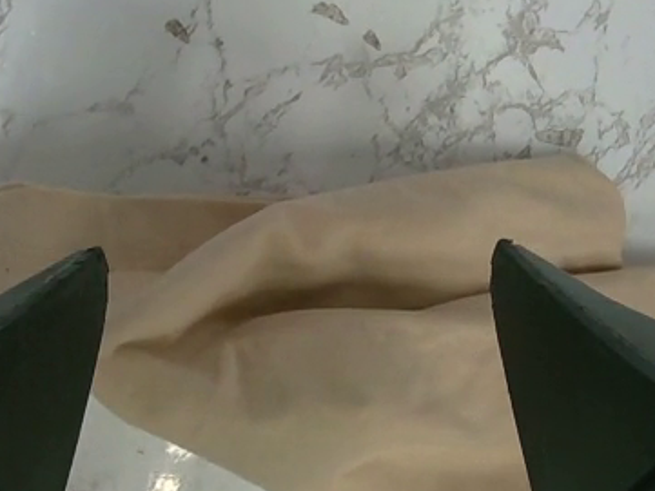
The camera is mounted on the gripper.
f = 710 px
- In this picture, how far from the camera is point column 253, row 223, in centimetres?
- About 23.5 cm
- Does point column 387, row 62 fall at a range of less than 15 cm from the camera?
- No
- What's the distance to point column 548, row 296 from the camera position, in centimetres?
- About 11.9 cm
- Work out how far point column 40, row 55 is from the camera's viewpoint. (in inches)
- About 9.5 in
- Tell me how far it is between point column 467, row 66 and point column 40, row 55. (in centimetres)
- About 17.4 cm
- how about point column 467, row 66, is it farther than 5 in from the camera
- Yes
